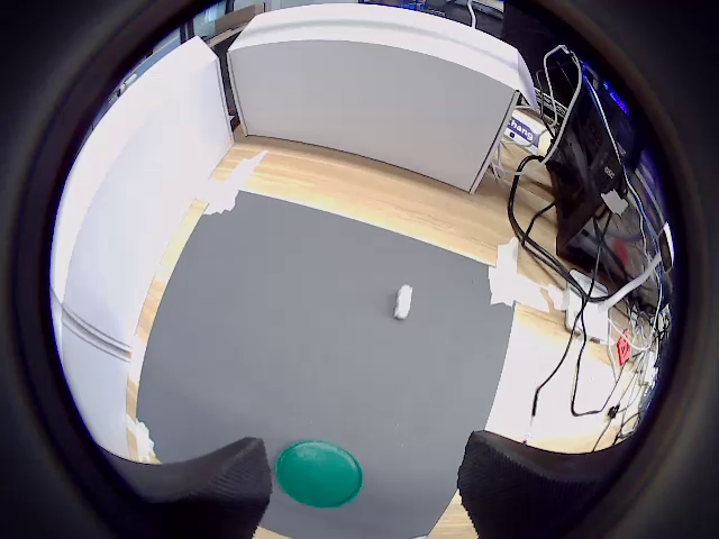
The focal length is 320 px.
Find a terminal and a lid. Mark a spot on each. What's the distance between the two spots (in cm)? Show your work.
Terminal: at (403, 301), depth ≈ 30.1 cm
Lid: at (320, 473), depth ≈ 24.3 cm
Difference across the image ≈ 18.4 cm
Depth difference = 30.1 - 24.3 = 5.8 cm
Total distance = √(difference across the image² + depth difference²) = √(18.4² + 5.8²) = 19.3 cm
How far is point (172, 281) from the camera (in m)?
0.315
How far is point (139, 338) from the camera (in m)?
0.283
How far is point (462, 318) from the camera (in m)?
0.312
